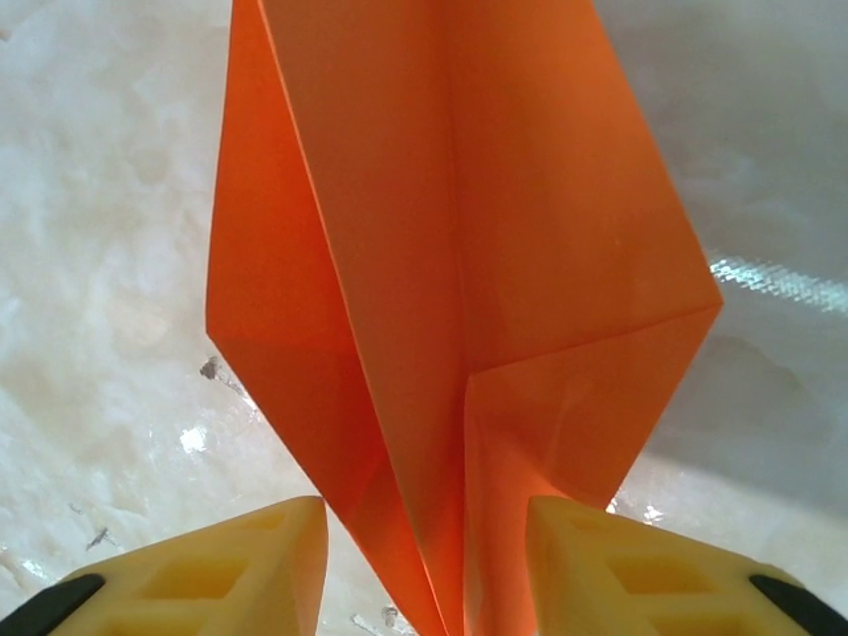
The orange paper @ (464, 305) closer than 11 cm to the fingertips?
yes

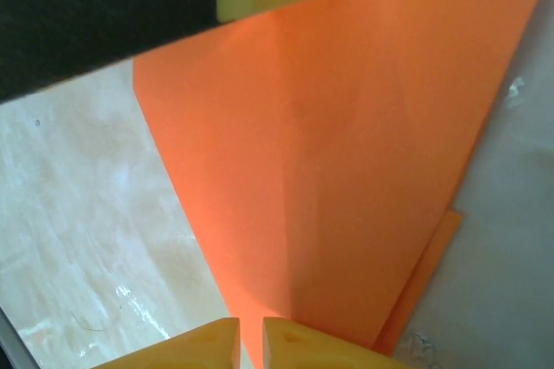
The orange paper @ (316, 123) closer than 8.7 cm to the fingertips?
yes

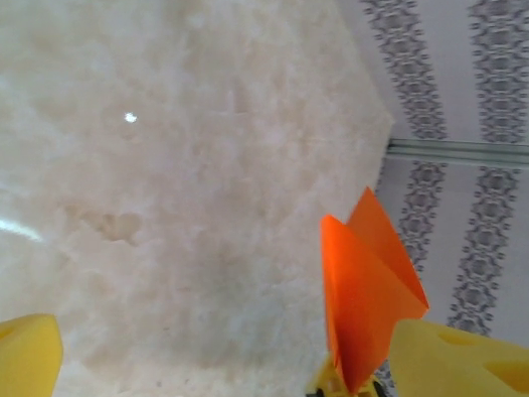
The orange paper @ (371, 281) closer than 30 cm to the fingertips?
yes

